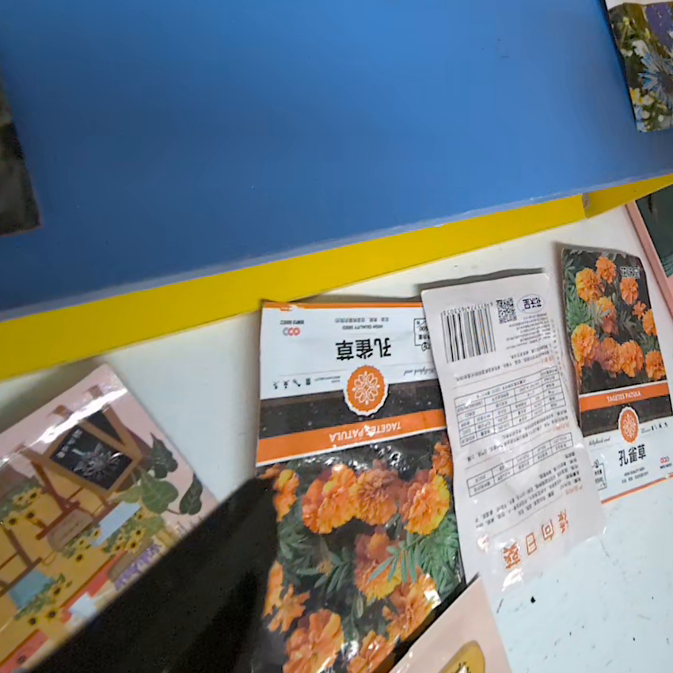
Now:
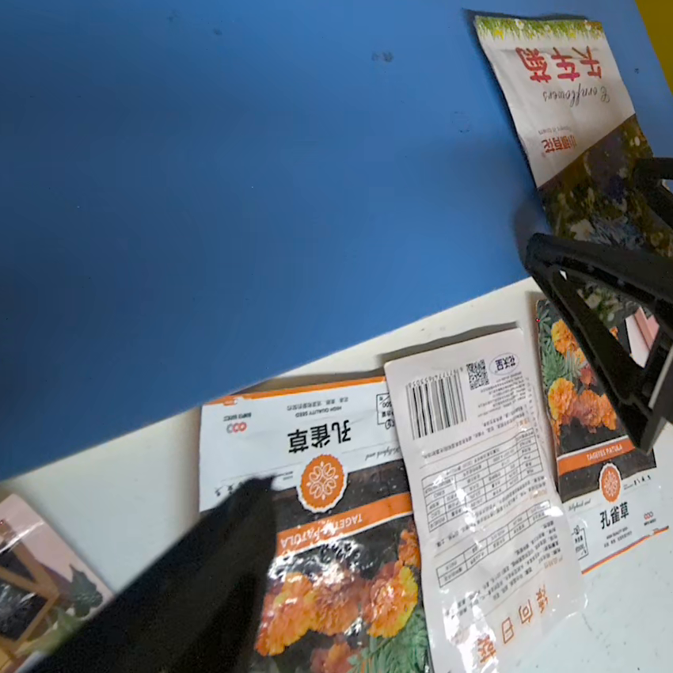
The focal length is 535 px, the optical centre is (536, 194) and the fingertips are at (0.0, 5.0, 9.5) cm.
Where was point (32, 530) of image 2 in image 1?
[119, 396]
